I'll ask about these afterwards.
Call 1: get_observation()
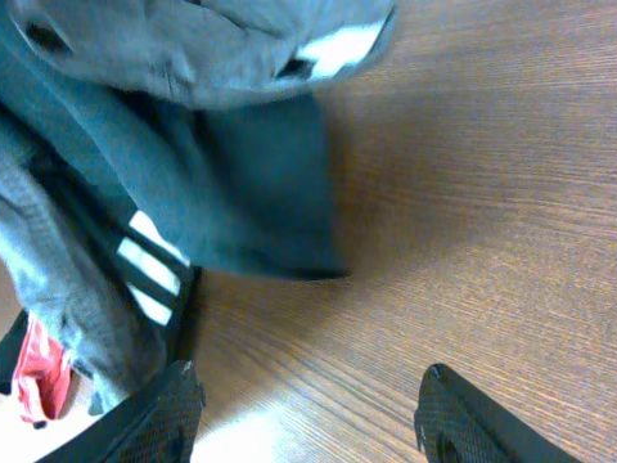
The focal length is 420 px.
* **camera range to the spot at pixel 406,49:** 38.9cm
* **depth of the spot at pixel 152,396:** 7.3cm
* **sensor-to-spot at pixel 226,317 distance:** 41.0cm
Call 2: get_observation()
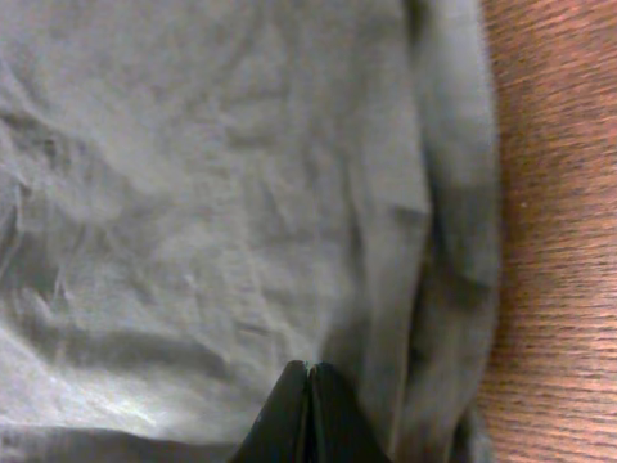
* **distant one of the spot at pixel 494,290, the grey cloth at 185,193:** the grey cloth at 185,193
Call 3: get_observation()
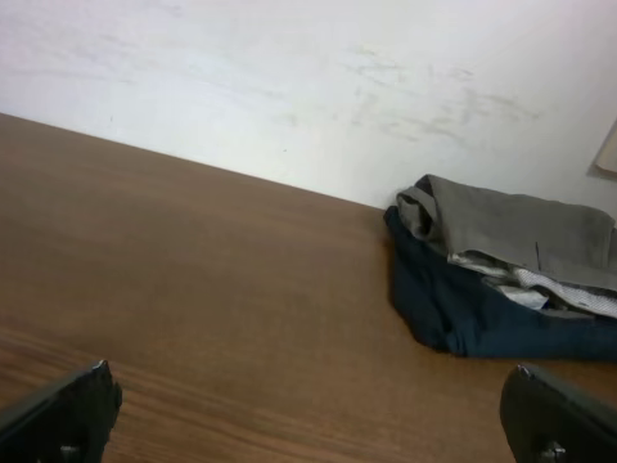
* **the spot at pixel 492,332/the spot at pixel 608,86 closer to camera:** the spot at pixel 492,332
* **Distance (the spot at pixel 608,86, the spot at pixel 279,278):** 47.5cm
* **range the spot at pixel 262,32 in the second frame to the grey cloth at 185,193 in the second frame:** 5.0cm
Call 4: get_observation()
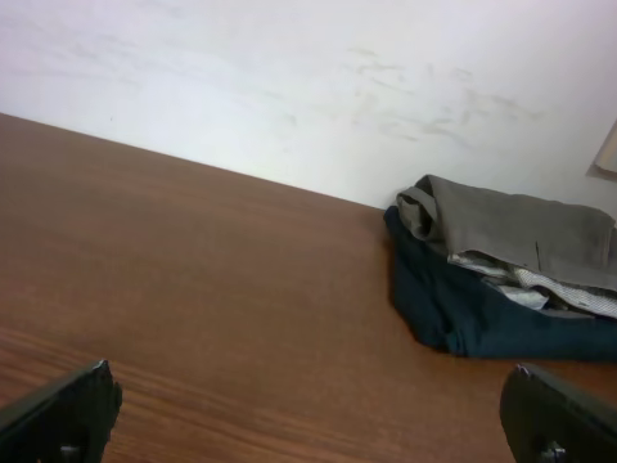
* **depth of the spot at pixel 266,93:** 57.5cm
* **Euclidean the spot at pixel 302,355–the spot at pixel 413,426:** 9.8cm
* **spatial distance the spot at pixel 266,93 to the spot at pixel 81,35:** 26.8cm
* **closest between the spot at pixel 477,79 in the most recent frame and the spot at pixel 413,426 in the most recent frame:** the spot at pixel 413,426 in the most recent frame
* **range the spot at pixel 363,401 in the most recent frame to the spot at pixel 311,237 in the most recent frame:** 23.8cm
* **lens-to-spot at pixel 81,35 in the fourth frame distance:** 57.0cm
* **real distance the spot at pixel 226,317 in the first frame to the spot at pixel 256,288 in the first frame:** 4.4cm
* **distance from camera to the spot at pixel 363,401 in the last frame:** 31.1cm
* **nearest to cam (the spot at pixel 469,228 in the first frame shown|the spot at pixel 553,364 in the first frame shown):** the spot at pixel 553,364 in the first frame shown
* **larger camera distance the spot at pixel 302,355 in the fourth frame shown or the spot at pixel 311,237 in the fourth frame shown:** the spot at pixel 311,237 in the fourth frame shown
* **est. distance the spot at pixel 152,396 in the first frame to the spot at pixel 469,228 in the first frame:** 26.8cm
